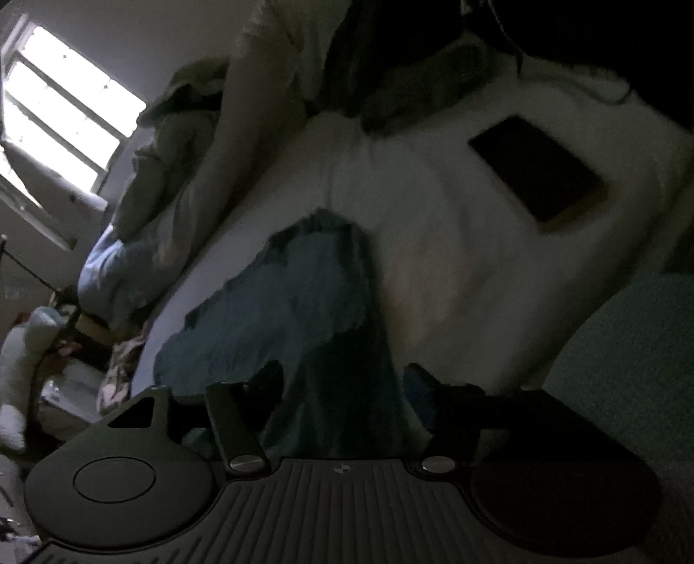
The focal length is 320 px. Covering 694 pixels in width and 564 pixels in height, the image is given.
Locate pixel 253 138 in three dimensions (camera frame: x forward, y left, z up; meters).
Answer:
(0.778, 0.232, 0.406)

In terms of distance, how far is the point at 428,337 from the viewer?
0.774ft

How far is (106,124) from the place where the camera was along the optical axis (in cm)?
111.8

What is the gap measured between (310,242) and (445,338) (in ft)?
0.794

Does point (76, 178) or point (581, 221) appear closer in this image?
point (581, 221)

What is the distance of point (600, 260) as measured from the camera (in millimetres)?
164

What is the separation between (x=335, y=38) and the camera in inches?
14.00

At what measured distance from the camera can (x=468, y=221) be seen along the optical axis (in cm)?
26.4

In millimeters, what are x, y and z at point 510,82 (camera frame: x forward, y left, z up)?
(316, -221, 271)

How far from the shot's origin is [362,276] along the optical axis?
0.315 meters

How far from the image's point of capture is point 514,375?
0.579ft

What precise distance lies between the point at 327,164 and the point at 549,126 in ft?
1.267

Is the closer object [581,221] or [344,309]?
[581,221]

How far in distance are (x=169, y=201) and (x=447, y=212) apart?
2.909ft

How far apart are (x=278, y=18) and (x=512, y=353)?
3.306ft

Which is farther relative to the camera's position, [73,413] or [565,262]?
[73,413]

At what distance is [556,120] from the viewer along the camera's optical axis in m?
0.238

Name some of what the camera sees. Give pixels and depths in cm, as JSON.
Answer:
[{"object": "sheet", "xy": [455, 260], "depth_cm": 25.4}]
